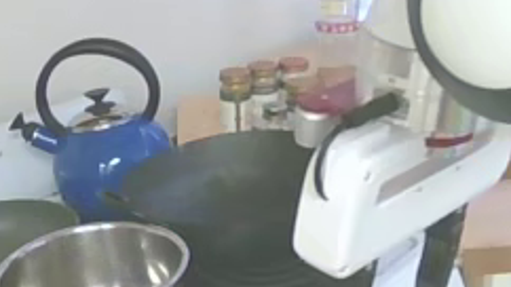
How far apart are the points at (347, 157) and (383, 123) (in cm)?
3.9
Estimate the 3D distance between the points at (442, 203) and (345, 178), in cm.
11.3
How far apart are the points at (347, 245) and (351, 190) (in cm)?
3.5
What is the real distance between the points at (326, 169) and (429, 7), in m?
0.129
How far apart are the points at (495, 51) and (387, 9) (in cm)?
14.2
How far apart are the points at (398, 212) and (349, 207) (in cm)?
5.4
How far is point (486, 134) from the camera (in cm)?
55.2
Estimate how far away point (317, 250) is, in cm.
48.1
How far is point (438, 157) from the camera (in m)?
0.517
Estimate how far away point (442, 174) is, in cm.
52.3
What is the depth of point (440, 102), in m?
0.469
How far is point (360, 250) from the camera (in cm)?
48.5
